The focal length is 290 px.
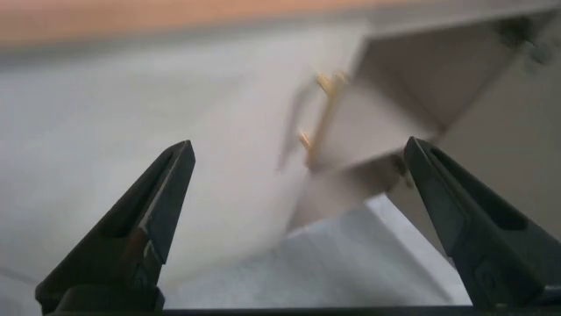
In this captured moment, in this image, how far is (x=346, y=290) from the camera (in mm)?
791

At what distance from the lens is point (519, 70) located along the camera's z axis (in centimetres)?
54.2

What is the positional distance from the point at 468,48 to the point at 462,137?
0.651 feet

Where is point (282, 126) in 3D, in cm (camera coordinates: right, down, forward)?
(0.4, -4.5, 37.3)

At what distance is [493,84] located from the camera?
585 mm

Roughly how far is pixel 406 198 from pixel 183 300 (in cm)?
66.5

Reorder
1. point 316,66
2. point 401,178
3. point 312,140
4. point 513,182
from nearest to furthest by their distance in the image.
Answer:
point 316,66
point 312,140
point 513,182
point 401,178

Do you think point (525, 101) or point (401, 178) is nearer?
point (525, 101)

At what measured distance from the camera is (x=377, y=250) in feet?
2.838

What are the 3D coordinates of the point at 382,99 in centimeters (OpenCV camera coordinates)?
(25.0, -15.0, 69.7)

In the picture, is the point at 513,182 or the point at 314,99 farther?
the point at 513,182

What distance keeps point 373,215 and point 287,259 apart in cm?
32.3

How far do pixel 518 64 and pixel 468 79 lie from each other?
0.093 meters

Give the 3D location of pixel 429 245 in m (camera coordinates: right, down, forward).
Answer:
(0.472, 0.266, 0.902)

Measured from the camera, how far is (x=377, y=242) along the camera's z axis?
0.878m

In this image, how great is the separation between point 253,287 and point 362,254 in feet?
1.090

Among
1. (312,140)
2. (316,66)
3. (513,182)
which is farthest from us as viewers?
(513,182)

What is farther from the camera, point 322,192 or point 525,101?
point 322,192

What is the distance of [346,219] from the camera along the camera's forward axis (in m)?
0.901

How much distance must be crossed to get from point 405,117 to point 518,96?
0.211 metres

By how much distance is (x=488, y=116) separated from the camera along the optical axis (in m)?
0.616

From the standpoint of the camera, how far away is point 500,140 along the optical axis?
0.611 m

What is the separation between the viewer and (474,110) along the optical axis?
634 mm
